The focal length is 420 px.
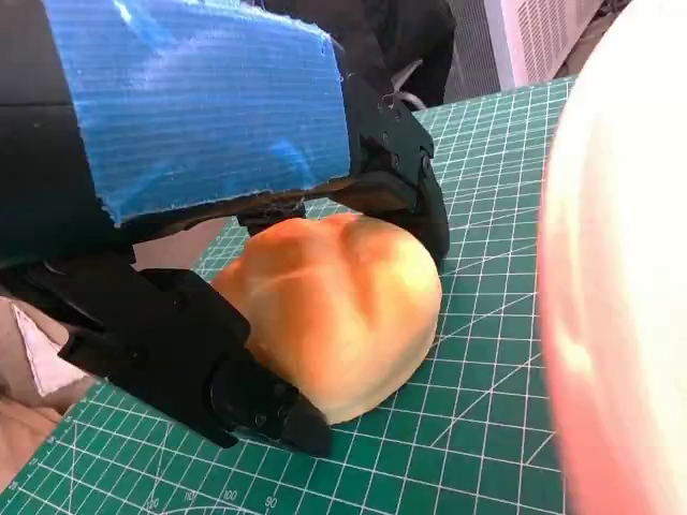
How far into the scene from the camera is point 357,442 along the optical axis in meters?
0.13

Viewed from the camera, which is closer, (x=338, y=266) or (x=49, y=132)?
(x=49, y=132)

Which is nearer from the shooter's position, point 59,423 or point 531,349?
point 531,349

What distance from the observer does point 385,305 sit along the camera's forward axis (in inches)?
4.55

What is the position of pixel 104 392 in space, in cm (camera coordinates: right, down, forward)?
(-11.3, 6.3, 19.9)

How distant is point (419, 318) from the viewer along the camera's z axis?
4.68 inches

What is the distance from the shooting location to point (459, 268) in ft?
0.56

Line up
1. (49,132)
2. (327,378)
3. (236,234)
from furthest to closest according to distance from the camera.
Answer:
1. (236,234)
2. (327,378)
3. (49,132)

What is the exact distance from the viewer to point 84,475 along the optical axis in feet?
0.54

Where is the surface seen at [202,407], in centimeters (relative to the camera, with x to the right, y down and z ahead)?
(-2.7, 2.8, 8.1)

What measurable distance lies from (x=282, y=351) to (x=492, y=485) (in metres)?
0.06

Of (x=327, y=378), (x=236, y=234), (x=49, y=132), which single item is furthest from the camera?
(x=236, y=234)

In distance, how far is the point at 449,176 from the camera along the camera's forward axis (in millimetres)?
226

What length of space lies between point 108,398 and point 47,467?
0.109ft

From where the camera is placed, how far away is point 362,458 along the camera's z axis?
4.93 inches

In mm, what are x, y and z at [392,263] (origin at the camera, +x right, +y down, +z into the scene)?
(14, 1, 121)

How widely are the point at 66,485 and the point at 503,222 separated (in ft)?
0.68

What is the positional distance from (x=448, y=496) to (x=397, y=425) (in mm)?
25

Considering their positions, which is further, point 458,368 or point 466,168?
point 466,168

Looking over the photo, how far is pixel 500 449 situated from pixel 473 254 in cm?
8.1

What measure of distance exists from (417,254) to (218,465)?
0.10 metres

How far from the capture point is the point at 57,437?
188mm

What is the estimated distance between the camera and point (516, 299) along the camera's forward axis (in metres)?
0.15
